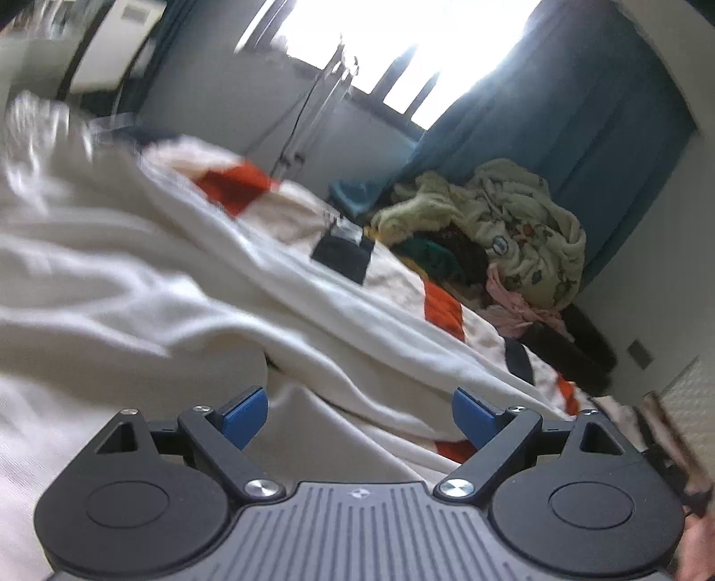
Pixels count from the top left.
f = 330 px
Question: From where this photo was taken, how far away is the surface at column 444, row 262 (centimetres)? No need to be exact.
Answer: About 119cm

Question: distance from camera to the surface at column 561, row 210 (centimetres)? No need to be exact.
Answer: About 116cm

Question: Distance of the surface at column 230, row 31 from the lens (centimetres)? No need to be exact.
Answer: About 109cm

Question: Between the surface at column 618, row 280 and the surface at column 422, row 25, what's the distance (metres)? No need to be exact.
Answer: About 1.76m

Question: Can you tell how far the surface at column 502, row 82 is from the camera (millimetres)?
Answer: About 1187mm

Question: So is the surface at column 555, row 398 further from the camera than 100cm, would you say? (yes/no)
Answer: No

